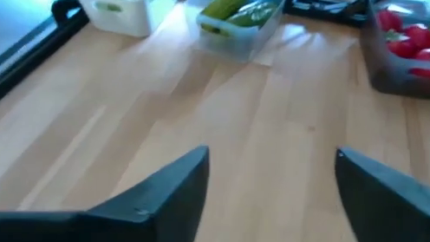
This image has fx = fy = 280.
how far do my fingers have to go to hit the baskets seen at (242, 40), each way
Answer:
To get to the baskets seen at (242, 40): 1.8 cm to the left, 1.1 cm up and 38.4 cm forward.
